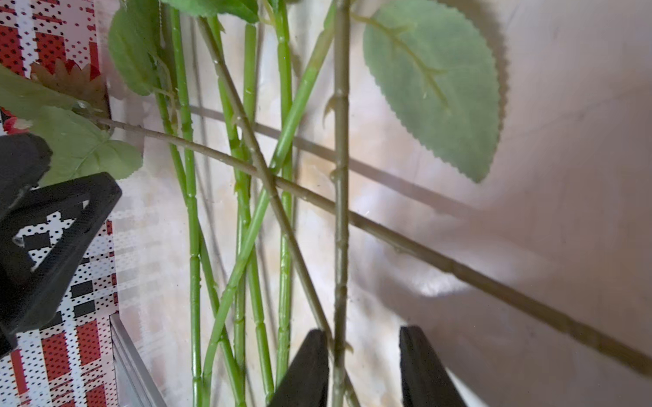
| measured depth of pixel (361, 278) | 5in |
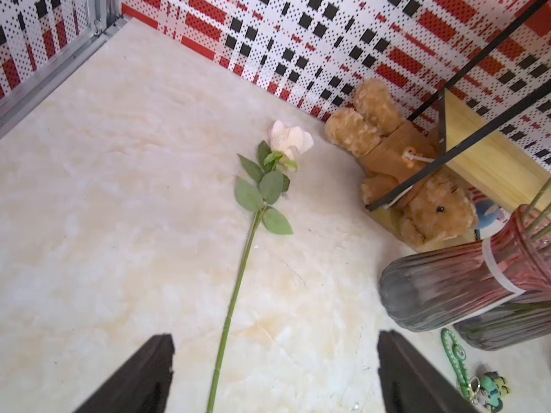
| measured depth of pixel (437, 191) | 18in |
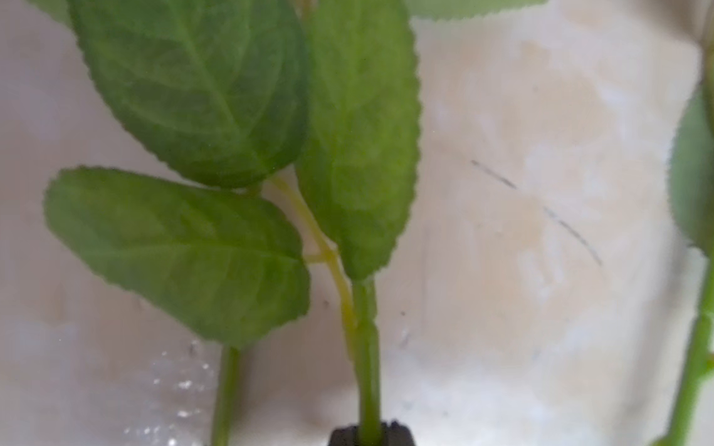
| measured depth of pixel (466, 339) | 5in |
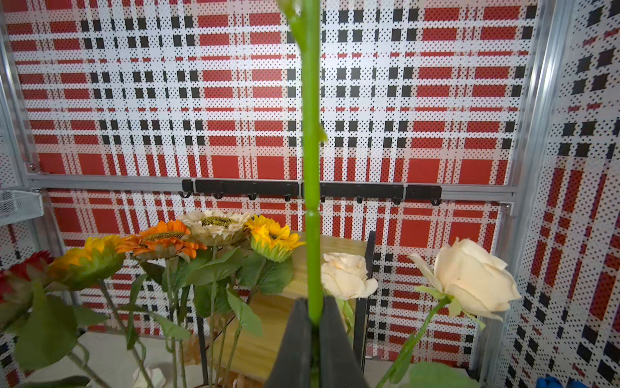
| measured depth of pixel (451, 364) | 24in |
